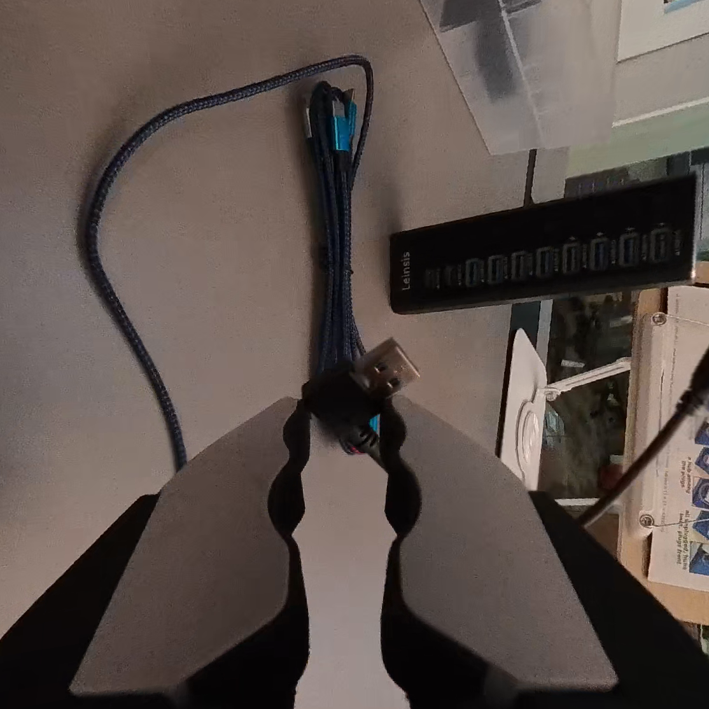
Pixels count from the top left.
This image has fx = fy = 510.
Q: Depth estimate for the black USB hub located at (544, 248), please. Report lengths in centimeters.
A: Close to 29.2 cm.
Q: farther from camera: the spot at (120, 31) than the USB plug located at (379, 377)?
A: yes
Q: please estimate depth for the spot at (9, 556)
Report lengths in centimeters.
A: It's about 14.2 cm away.
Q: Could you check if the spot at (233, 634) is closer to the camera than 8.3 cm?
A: yes
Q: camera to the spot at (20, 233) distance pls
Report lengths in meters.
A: Maybe 0.157 m.
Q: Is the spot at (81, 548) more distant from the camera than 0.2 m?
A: no
